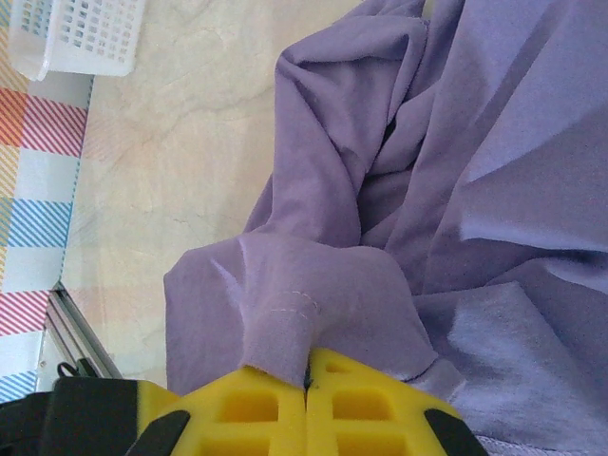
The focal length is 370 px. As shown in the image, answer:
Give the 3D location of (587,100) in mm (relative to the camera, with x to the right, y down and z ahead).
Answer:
(113, -51, 145)

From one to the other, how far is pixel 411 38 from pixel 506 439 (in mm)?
188

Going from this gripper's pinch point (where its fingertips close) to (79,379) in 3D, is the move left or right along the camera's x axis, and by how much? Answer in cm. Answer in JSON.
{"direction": "left", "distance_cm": 9.1}

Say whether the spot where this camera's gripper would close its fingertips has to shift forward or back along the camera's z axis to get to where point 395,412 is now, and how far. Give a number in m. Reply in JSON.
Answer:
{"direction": "back", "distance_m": 0.029}

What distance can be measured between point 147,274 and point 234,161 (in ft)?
0.64

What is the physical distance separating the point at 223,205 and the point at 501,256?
24.3 centimetres

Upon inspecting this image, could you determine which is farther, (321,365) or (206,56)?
(206,56)

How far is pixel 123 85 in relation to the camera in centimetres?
52.1

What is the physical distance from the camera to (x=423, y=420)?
60mm

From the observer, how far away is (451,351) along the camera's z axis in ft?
0.57

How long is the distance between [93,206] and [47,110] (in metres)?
0.20

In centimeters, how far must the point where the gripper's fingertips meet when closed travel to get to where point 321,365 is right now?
1.3

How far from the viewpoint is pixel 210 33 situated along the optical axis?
37.7cm

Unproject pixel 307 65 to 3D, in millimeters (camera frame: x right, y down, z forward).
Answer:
(5, -95, 215)

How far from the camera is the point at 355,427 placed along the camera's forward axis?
0.195 ft

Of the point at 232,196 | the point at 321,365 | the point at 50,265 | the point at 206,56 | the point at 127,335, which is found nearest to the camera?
the point at 321,365

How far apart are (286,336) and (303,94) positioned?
0.560 feet

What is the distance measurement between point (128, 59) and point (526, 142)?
487mm

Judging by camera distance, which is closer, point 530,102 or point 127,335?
point 530,102

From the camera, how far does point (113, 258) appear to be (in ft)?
1.68

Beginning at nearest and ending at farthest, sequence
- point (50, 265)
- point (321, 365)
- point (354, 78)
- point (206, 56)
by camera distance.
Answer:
point (321, 365), point (354, 78), point (206, 56), point (50, 265)

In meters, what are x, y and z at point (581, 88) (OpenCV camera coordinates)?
(0.110, -0.055, 0.144)

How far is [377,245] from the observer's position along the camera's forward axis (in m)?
0.22

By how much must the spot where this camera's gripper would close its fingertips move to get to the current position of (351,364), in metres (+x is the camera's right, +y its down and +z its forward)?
(0.010, -0.006, -0.012)

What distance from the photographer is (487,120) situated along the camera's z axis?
167 millimetres

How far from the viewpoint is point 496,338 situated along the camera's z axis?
15.8 cm

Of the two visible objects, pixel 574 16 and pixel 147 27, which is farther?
pixel 147 27
